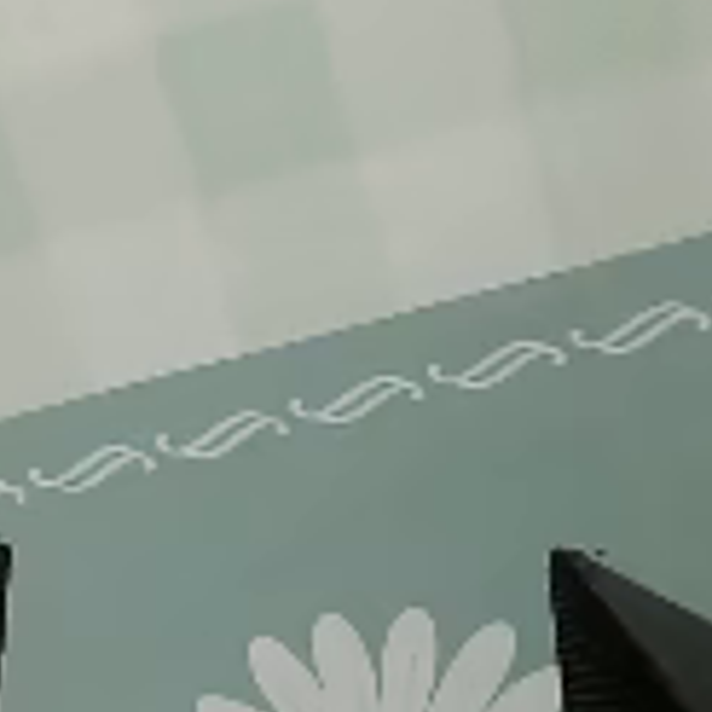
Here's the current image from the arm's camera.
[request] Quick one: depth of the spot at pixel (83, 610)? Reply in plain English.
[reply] From the viewpoint of this photo, the spot at pixel (83, 610) is 14.3 inches away.
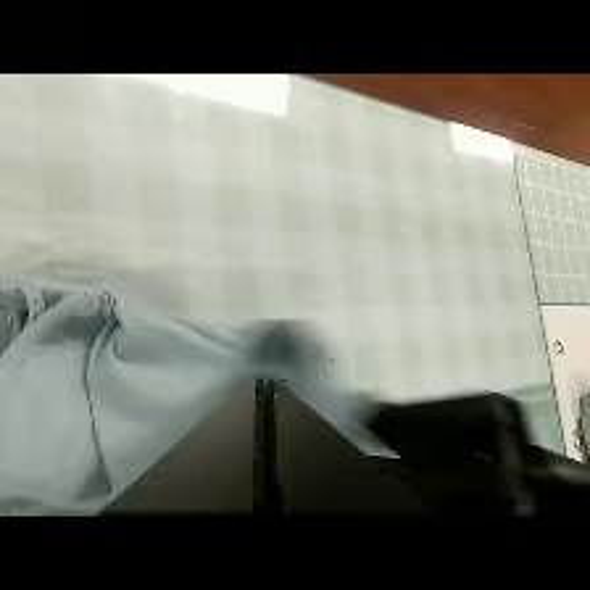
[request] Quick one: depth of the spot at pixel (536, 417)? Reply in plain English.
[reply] From the viewpoint of this photo, the spot at pixel (536, 417) is 33.8 inches away.
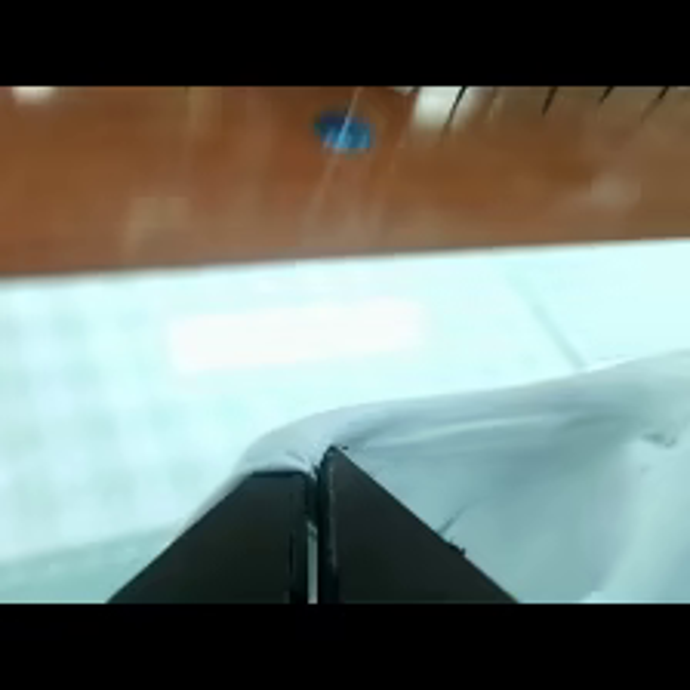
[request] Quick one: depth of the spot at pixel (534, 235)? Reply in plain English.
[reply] From the viewpoint of this photo, the spot at pixel (534, 235) is 50.3 inches away.
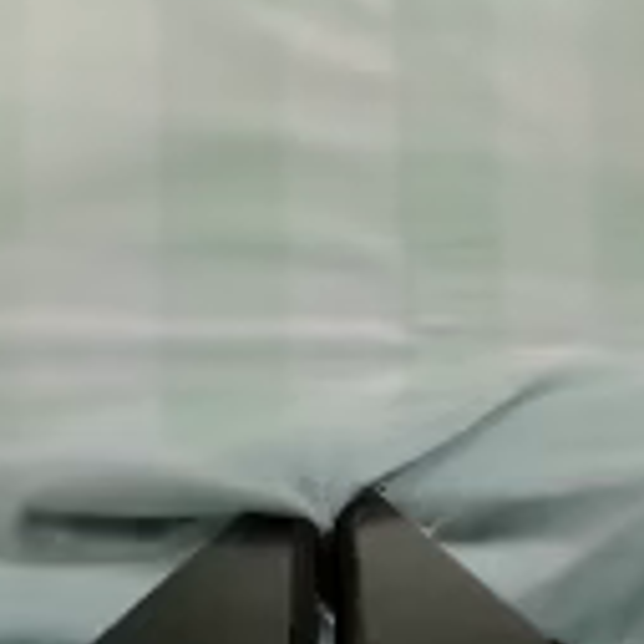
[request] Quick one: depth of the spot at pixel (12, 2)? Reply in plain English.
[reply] From the viewpoint of this photo, the spot at pixel (12, 2) is 13.5 inches away.
